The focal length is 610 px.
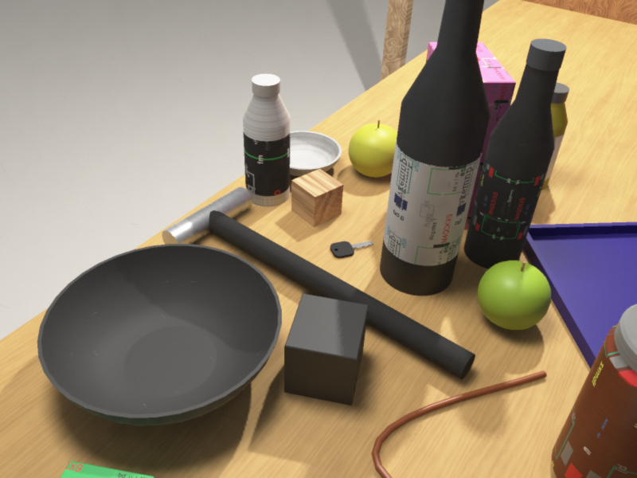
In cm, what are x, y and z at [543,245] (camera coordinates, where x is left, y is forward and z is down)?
(-24.9, 67.7, 0.7)

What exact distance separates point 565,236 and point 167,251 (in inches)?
17.22

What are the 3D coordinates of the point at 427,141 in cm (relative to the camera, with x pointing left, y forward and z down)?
(-9.1, 50.8, -8.1)

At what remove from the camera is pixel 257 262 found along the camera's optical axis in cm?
64.2

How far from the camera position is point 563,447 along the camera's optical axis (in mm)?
443

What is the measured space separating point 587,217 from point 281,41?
89.49 inches

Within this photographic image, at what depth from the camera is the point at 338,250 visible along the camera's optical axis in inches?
25.85

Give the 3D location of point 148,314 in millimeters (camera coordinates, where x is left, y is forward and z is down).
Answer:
(157, 565, 69)

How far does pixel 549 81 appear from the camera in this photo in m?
0.53

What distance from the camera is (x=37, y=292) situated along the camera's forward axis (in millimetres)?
1449

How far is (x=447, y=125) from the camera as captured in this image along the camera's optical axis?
0.49 metres

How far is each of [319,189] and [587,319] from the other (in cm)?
30.3

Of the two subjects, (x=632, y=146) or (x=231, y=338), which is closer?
(x=231, y=338)

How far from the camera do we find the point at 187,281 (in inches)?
22.74

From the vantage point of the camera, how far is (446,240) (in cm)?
57.0

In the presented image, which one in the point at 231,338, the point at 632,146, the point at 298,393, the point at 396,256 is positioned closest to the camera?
the point at 298,393

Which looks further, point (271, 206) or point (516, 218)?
point (271, 206)

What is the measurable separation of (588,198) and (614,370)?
43.3 centimetres

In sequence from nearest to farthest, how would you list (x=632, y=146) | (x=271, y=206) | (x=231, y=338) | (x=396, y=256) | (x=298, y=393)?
(x=298, y=393)
(x=231, y=338)
(x=396, y=256)
(x=271, y=206)
(x=632, y=146)

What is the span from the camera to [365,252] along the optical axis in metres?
0.66

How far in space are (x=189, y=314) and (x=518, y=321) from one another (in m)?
0.30

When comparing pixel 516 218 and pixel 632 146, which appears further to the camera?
pixel 632 146

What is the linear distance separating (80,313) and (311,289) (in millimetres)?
210
